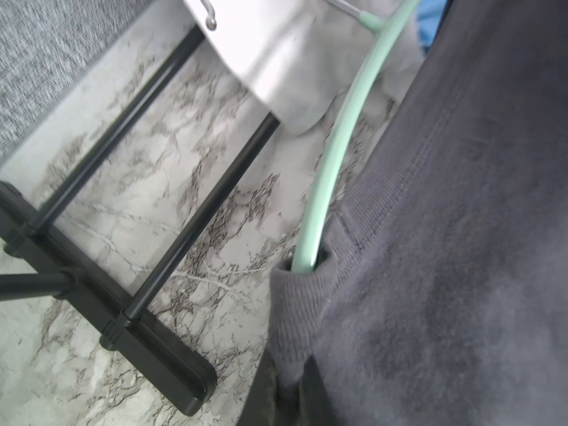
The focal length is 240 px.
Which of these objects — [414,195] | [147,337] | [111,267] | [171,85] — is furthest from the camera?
[171,85]

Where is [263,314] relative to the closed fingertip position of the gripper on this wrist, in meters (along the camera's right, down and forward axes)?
(-0.023, 0.059, 0.181)

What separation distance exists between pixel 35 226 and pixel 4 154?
0.132m

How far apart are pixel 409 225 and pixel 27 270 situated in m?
0.412

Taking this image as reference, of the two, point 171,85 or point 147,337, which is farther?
point 171,85

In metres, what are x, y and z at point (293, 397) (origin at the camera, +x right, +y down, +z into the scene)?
(0.003, 0.047, 0.063)

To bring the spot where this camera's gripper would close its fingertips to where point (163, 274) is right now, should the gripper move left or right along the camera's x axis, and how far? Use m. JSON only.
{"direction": "left", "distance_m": 0.129}

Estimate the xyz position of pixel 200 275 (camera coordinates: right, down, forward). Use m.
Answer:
(-0.100, 0.071, 0.284)

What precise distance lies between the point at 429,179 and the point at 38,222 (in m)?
0.380

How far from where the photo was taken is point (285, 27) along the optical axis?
25.9cm

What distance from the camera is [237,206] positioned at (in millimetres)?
299

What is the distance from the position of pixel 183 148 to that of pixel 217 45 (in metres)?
0.131

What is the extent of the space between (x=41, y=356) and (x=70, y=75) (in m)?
0.343

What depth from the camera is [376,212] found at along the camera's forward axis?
84mm

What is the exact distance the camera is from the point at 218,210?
29.8 cm

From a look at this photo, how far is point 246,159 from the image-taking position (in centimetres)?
27.9

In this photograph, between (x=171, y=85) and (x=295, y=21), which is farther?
(x=171, y=85)

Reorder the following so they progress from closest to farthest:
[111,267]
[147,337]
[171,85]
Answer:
1. [147,337]
2. [111,267]
3. [171,85]

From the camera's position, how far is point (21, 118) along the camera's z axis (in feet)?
1.052

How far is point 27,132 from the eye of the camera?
0.317 m

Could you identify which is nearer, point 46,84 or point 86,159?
point 86,159

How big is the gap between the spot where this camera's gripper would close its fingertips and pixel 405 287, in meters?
0.053

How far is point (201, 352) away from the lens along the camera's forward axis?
26.8cm

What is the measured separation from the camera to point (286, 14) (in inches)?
9.97

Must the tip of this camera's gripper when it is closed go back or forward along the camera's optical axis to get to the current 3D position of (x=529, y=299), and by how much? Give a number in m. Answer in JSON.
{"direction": "back", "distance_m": 0.018}

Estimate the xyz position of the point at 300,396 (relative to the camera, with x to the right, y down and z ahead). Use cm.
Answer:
(0.4, 4.5, 6.2)

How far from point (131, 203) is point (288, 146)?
0.211 m
